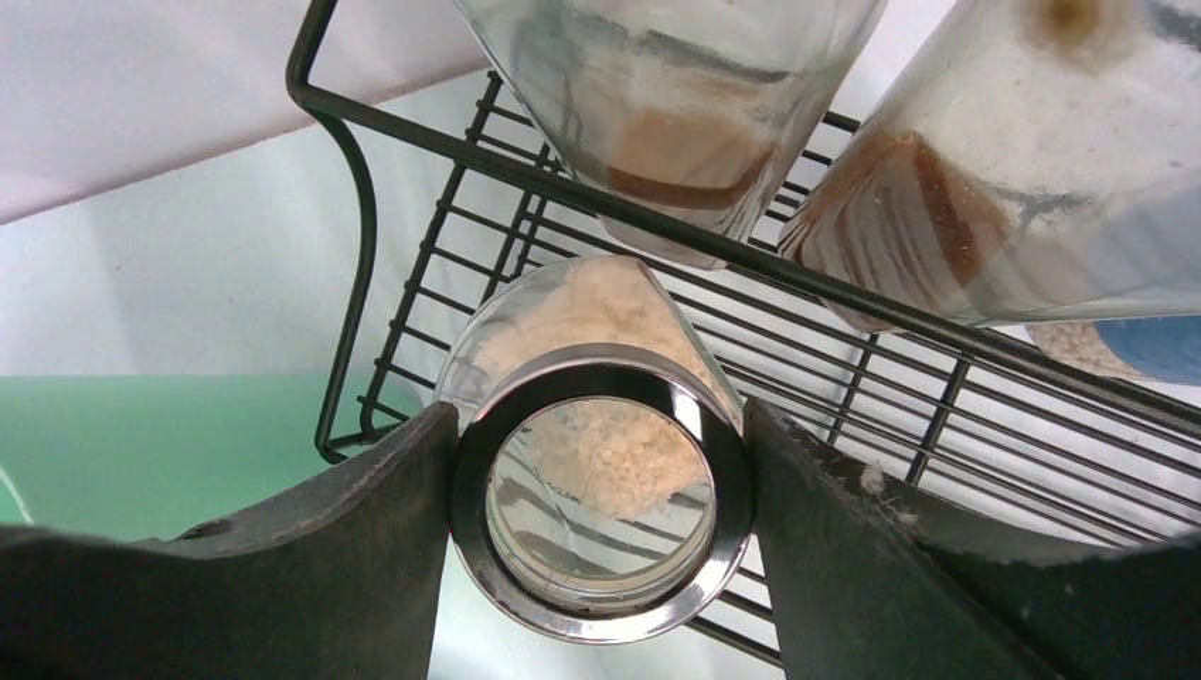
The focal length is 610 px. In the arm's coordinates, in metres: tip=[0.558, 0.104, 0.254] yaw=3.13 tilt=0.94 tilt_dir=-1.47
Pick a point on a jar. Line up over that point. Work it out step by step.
Jar: pixel (602, 503)
Spot straight below the gripper: (603, 412)
Gap right in the picture ~ 0.003 m
Gap up in the picture ~ -0.017 m
Picture right, in the arm's axes = (cos(yaw), sin(yaw)) = (cos(3.13), sin(3.13)) = (-1.000, 0.012)
Picture up, in the arm's axes = (-sin(yaw), cos(yaw)) = (-0.012, -1.000)
Move = gap right * picture right + gap up * picture up = 0.003 * (-1.000, 0.012) + (-0.017) * (-0.012, -1.000) = (-0.003, 0.017) m
Goal = tip + move = (0.558, 0.104) + (-0.003, 0.017) = (0.555, 0.121) m
Length of the move = sqrt((-0.003)**2 + 0.017**2) = 0.017 m
Already lined up (within 0.02 m)? 0.017 < 0.02, so yes
